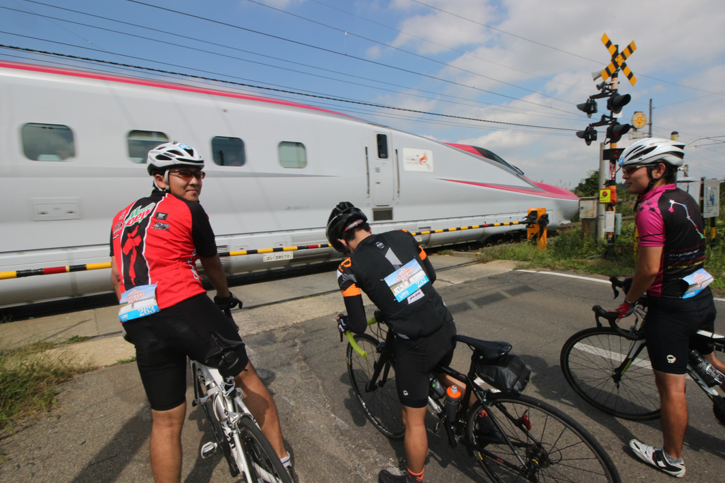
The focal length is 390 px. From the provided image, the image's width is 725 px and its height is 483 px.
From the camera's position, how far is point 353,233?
7.23 feet

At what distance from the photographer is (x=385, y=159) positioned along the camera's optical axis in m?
8.95

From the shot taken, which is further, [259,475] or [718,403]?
[718,403]

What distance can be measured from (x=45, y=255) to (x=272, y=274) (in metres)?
3.89

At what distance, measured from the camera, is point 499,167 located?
452 inches

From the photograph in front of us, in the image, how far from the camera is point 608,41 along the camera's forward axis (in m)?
8.33

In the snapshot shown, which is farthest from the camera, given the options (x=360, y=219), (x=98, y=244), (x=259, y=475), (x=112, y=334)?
(x=98, y=244)

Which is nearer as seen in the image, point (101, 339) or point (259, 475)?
point (259, 475)

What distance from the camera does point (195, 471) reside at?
244 cm

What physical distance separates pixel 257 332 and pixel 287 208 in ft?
11.0

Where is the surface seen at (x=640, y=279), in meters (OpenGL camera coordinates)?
(1.63, -0.23, -2.21)

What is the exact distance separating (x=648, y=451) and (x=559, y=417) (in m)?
1.09

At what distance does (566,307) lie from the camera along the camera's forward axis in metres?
5.39

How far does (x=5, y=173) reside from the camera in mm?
5417

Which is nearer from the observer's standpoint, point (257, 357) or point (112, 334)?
point (257, 357)

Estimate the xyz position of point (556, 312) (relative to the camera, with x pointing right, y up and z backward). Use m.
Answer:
(2.67, -0.98, -5.20)

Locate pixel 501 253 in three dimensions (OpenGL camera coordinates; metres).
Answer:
(3.36, -0.30, -9.23)

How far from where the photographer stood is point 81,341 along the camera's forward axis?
15.6 ft

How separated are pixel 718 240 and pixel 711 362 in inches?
269

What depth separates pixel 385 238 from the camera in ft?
7.01

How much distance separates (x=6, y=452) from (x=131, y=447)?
791mm

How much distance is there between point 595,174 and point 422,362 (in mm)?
22026

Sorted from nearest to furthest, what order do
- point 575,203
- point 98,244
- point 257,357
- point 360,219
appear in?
point 360,219 → point 257,357 → point 98,244 → point 575,203
